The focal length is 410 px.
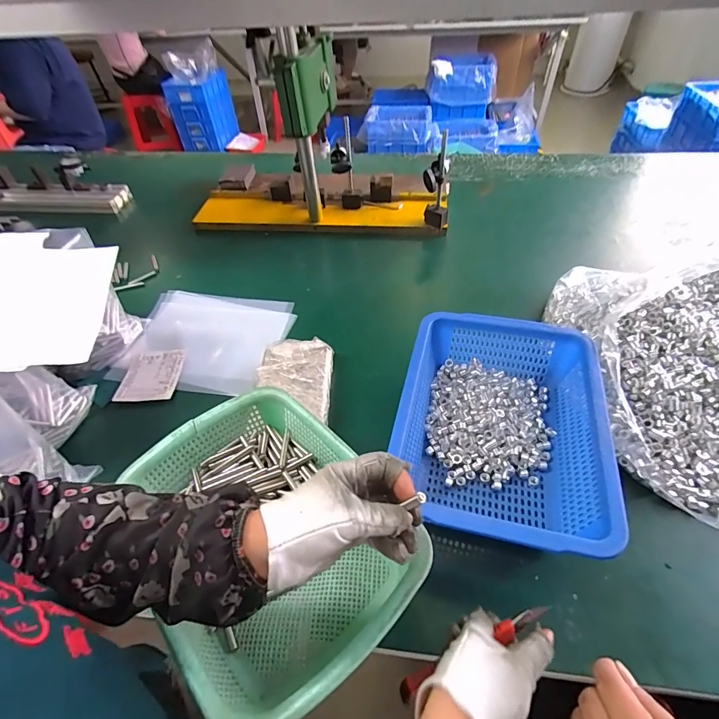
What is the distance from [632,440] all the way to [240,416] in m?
0.497

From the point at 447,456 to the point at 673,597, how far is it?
0.884 ft

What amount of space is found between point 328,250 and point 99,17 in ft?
1.751

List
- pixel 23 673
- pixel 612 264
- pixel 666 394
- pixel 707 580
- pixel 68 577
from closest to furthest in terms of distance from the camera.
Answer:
1. pixel 23 673
2. pixel 68 577
3. pixel 707 580
4. pixel 666 394
5. pixel 612 264

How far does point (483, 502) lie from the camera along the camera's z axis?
0.504 metres

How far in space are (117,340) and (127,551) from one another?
517 millimetres

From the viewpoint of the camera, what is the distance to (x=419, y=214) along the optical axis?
3.178 ft

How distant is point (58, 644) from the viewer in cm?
21.1

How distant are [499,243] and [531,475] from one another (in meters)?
0.602

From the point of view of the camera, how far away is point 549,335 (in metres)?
0.571

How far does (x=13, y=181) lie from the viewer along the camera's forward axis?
1.213 m

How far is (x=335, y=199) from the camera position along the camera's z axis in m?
1.067

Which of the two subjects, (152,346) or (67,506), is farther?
(152,346)

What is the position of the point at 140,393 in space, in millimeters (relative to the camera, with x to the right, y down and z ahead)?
(-351, 54, 656)

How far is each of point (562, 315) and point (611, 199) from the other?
59.1 cm

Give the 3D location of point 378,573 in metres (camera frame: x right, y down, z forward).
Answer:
(0.019, 0.215, 0.412)

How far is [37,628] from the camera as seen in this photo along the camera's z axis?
0.208m

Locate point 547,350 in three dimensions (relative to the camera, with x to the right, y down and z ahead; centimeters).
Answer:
(26.9, -1.3, 58.5)

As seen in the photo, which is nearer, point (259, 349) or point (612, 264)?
point (259, 349)

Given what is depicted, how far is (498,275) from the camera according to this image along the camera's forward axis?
83.8 centimetres

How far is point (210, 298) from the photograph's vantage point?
822 mm

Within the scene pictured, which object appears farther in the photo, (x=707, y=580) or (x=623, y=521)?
(x=707, y=580)

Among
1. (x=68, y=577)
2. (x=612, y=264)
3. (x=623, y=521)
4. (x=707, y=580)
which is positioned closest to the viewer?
(x=68, y=577)
